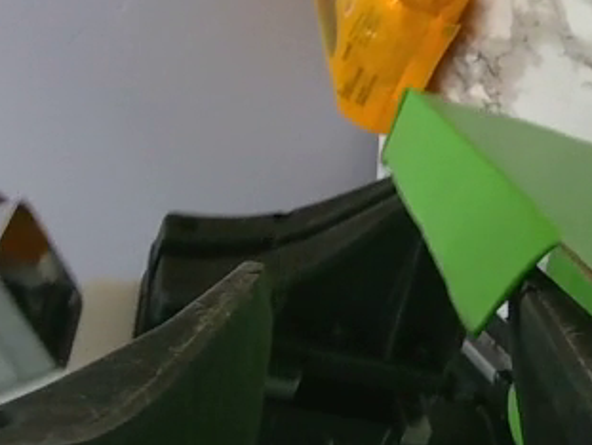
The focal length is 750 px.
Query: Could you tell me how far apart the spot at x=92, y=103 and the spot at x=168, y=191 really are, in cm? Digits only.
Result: 9.6
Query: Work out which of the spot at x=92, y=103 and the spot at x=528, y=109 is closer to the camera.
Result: spot at x=528, y=109
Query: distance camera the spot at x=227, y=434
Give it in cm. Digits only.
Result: 11.8
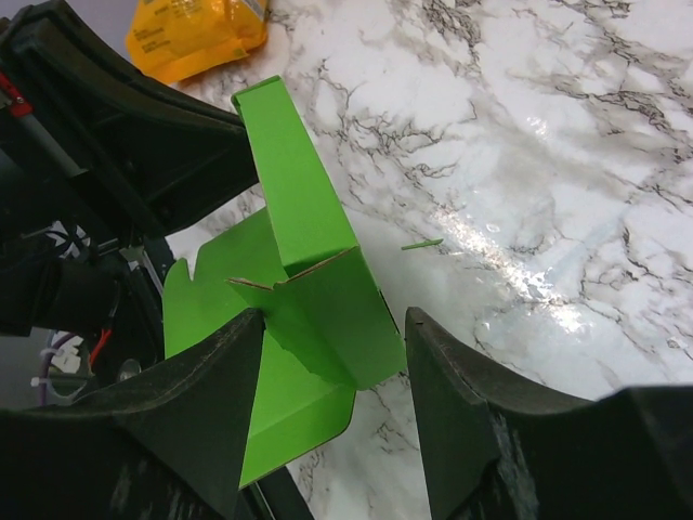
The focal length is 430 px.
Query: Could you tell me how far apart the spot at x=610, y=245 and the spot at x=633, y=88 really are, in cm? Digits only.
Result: 9.7
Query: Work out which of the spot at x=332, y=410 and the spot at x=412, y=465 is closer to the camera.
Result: spot at x=332, y=410
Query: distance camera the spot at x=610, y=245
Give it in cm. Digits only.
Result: 22.6
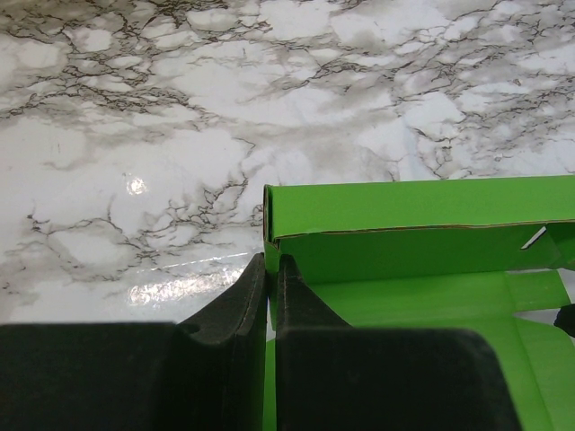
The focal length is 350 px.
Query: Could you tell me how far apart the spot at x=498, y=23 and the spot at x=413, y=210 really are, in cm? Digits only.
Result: 25.7
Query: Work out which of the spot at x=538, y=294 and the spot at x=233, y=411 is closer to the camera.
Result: spot at x=233, y=411
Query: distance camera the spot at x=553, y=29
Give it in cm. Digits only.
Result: 28.3
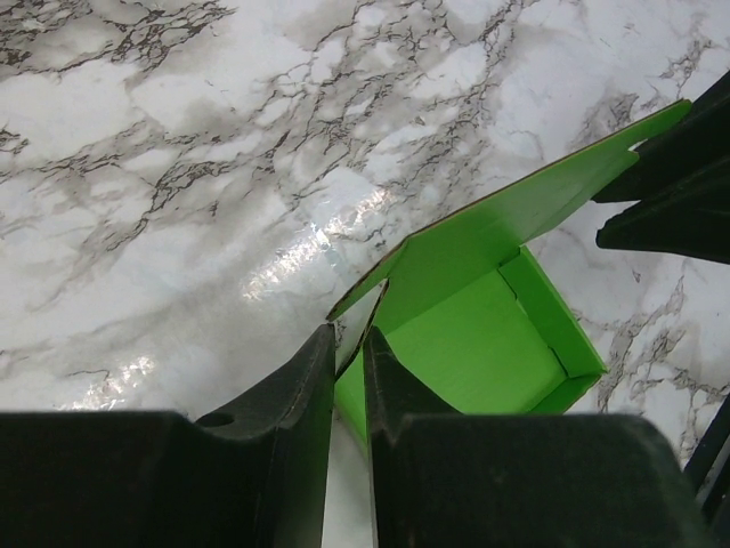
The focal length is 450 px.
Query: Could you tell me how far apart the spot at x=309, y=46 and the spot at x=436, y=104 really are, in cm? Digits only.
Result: 8.2
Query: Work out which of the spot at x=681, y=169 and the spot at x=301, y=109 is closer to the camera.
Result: spot at x=681, y=169
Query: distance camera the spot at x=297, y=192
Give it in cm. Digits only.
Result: 22.7
